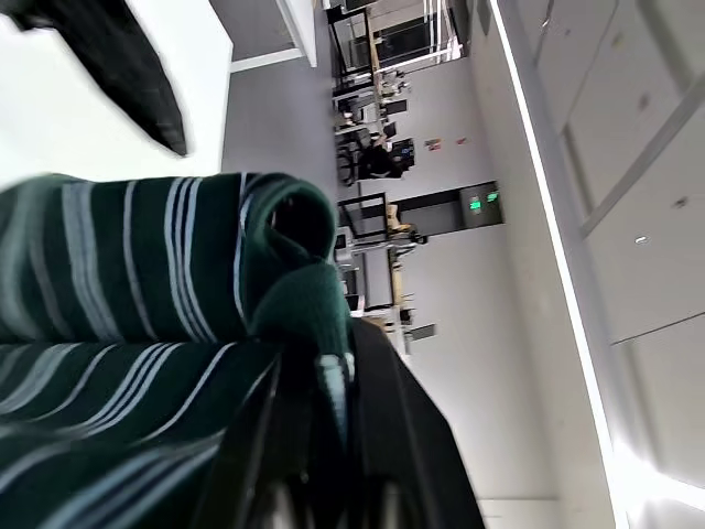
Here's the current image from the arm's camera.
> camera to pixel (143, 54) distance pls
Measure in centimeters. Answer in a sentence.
The z-distance from the camera to pixel (143, 54) is 15.1 cm.
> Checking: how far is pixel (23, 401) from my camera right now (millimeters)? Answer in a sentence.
Pixel (23, 401) is at a depth of 123 mm.
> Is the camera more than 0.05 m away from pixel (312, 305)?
Yes
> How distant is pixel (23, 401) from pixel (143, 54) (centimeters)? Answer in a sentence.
Pixel (143, 54) and pixel (23, 401) are 15.3 cm apart.
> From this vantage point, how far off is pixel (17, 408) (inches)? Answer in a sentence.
The estimated depth of pixel (17, 408) from the camera is 4.8 in.
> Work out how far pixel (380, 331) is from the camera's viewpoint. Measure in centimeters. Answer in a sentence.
The range from the camera to pixel (380, 331) is 8.0 cm.
